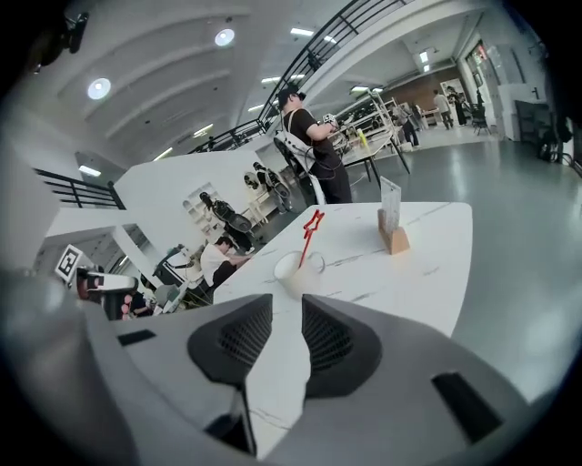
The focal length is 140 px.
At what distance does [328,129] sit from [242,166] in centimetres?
344.8

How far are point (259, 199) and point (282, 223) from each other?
1.190 metres

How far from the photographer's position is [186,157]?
2931mm

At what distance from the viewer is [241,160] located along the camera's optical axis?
3.716 m

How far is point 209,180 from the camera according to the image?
328.1cm

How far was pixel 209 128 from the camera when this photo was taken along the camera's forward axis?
5.000 meters

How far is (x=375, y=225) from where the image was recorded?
1.214ft

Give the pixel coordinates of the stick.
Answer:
(314, 221)

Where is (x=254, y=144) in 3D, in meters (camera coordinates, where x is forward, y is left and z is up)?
(4.997, 1.470, 3.494)

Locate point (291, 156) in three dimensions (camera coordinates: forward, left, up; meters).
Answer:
(1.182, -0.012, 0.682)

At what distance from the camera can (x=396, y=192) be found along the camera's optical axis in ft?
0.689

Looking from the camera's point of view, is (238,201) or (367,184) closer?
(367,184)

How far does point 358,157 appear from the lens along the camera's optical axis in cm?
123.0

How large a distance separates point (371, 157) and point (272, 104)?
5.400 metres

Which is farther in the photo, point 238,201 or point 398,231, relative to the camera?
point 238,201

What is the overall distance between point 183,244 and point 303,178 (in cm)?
352.7

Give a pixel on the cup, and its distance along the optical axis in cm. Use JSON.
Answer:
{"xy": [299, 268], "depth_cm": 27.1}

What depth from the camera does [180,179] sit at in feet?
9.558

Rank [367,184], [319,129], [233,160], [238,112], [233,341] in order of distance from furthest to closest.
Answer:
[238,112], [233,160], [367,184], [319,129], [233,341]
